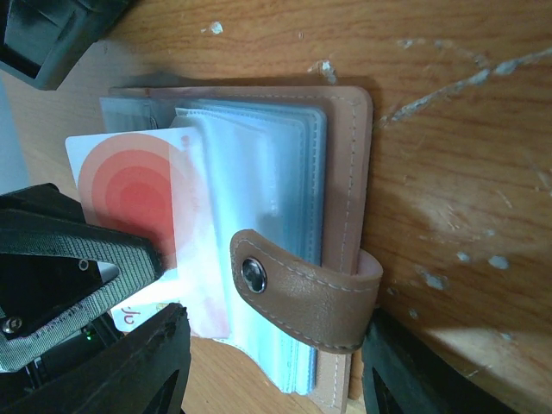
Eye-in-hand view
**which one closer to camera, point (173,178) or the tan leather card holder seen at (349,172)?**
The tan leather card holder seen at (349,172)

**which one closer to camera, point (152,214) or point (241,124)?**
Point (241,124)

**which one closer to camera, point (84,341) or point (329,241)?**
Point (329,241)

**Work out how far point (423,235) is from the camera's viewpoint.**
78 millimetres

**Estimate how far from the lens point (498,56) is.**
59 millimetres

